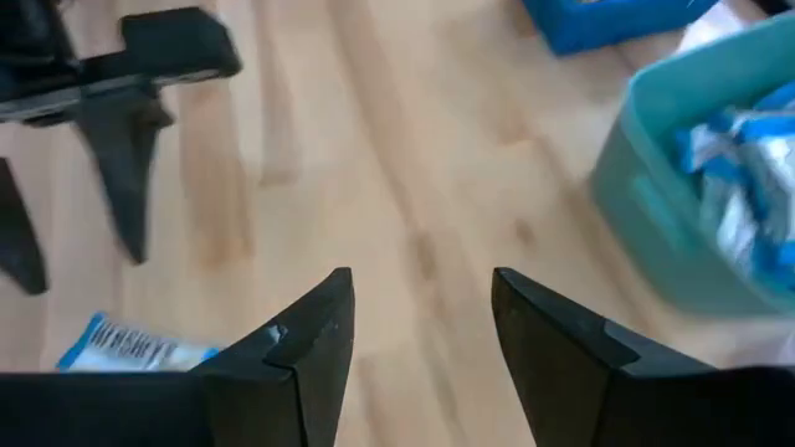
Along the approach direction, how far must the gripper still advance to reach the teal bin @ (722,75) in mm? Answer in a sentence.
The gripper's remaining advance to be level with the teal bin is 168 mm.

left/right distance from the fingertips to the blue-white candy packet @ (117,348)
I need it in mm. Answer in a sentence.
The left/right gap between the gripper fingers and the blue-white candy packet @ (117,348) measures 171 mm left.

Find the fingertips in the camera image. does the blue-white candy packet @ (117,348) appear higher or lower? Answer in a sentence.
In the camera image, the blue-white candy packet @ (117,348) appears lower than the fingertips.

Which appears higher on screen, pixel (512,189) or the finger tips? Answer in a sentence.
In the photo, pixel (512,189) appears higher than the finger tips.

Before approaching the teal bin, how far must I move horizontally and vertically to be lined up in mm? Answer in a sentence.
In the wrist camera view, aligning the jaws with the teal bin takes a move of 191 mm right and 53 mm up.

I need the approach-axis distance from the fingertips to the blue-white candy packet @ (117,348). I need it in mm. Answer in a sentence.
Along where the gripper points, the separation between its tips and the blue-white candy packet @ (117,348) is 95 mm.

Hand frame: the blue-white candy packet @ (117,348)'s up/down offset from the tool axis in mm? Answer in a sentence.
Looking through the wrist camera, the vertical separation between the gripper's forward line and the blue-white candy packet @ (117,348) is 94 mm down.

